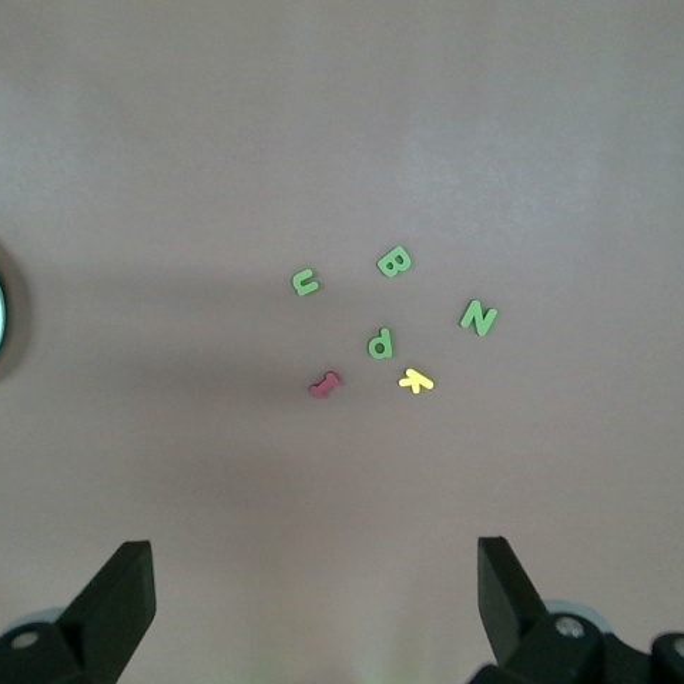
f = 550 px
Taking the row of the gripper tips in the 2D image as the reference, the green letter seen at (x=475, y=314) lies above it.
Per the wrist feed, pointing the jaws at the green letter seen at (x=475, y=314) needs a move up.
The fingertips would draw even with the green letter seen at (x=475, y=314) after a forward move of 40.9 cm.
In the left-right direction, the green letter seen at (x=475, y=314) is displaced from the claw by 13.9 cm to the right.
